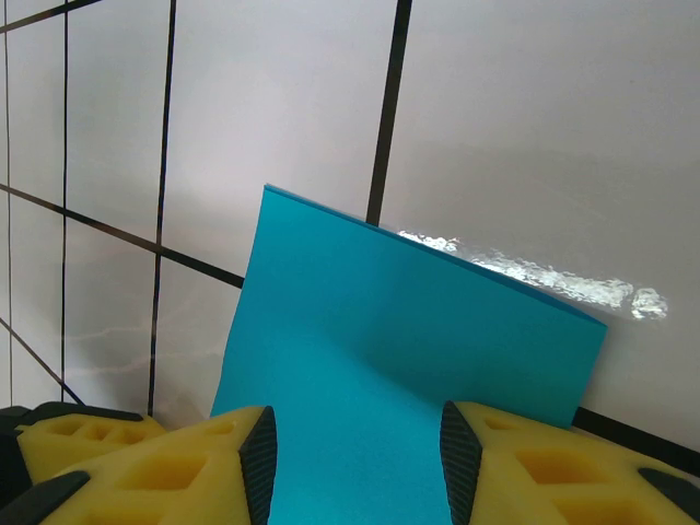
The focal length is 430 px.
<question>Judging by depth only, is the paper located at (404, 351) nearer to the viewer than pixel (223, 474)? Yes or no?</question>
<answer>No.</answer>
